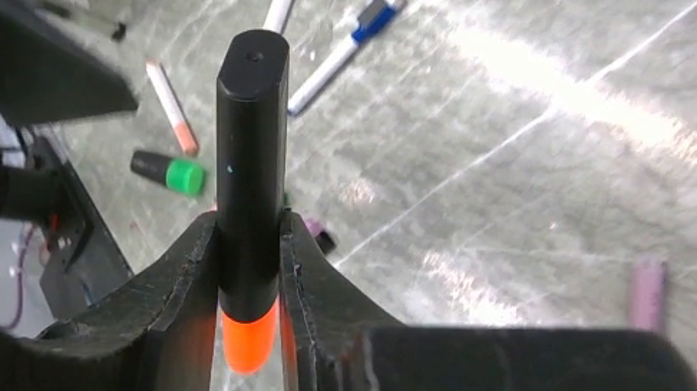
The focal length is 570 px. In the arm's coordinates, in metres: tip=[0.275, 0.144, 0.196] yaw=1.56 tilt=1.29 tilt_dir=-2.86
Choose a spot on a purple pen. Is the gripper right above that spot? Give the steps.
Purple pen: at (648, 282)
Going straight down, the gripper lands at: (528, 272)
Error right in the picture ≈ 0.050 m
Error up in the picture ≈ -0.007 m
Picture right, in the arm's axes = (cos(yaw), sin(yaw)) = (cos(1.56), sin(1.56)) = (0.011, 1.000)
Picture up, in the arm's axes = (-sin(yaw), cos(yaw)) = (-1.000, 0.011)
Move = error right × picture right + error up × picture up = 0.050 × (0.011, 1.000) + (-0.007) × (-1.000, 0.011) = (0.008, 0.050) m
Target = tip + move = (0.275, 0.144) + (0.008, 0.050) = (0.283, 0.194) m
Distance to move = √(0.008² + 0.050²) = 0.051 m
Lined up (within 0.02 m)? 0.051 ≥ 0.02, so no
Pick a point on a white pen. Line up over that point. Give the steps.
White pen: at (387, 3)
Going straight down, the gripper lands at: (528, 272)
Error right in the picture ≈ -0.061 m
Error up in the picture ≈ 0.170 m
Picture right, in the arm's axes = (cos(yaw), sin(yaw)) = (cos(1.56), sin(1.56)) = (0.011, 1.000)
Picture up, in the arm's axes = (-sin(yaw), cos(yaw)) = (-1.000, 0.011)
Move = error right × picture right + error up × picture up = -0.061 × (0.011, 1.000) + 0.170 × (-1.000, 0.011) = (-0.171, -0.059) m
Target = tip + move = (0.275, 0.144) + (-0.171, -0.059) = (0.104, 0.085) m
Distance to move = √((-0.171)² + (-0.059)²) = 0.181 m
Lined up before the move (within 0.02 m)? 0.181 ≥ 0.02, so no
